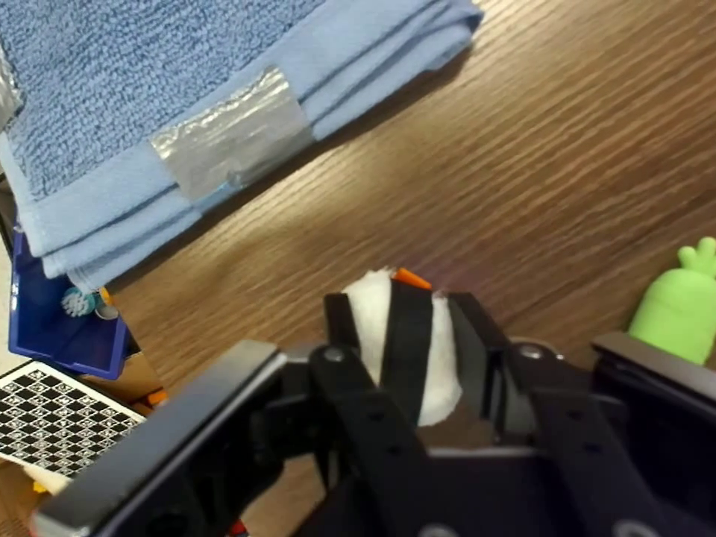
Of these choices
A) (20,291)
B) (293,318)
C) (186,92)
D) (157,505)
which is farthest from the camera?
(20,291)

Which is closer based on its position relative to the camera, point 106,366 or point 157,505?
point 157,505

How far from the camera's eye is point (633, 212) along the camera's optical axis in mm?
189

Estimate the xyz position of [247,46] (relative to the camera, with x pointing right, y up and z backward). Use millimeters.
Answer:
(-36, 73, -177)

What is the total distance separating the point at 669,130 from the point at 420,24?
3.49 inches

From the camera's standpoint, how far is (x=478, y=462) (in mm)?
98

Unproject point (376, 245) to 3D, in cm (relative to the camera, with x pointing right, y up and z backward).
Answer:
(0.6, 0.8, -19.6)

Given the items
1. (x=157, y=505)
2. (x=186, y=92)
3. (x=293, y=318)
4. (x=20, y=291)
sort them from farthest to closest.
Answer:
1. (x=20, y=291)
2. (x=293, y=318)
3. (x=186, y=92)
4. (x=157, y=505)

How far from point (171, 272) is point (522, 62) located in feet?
0.477

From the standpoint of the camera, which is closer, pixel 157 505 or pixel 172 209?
pixel 157 505

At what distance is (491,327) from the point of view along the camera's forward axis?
0.144 m

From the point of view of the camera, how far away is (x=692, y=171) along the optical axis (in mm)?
187

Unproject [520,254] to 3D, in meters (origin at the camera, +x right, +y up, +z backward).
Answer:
(0.055, 0.005, -0.192)

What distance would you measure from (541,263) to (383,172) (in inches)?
2.45

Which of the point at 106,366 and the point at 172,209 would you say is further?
the point at 106,366

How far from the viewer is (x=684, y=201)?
187mm

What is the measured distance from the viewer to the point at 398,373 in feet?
0.457

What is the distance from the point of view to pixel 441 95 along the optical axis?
0.193 metres

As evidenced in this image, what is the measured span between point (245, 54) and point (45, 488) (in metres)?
0.875

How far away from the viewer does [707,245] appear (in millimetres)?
182

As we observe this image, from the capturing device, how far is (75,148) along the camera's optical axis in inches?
7.09

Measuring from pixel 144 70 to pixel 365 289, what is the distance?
0.104 m

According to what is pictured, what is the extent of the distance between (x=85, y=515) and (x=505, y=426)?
78mm
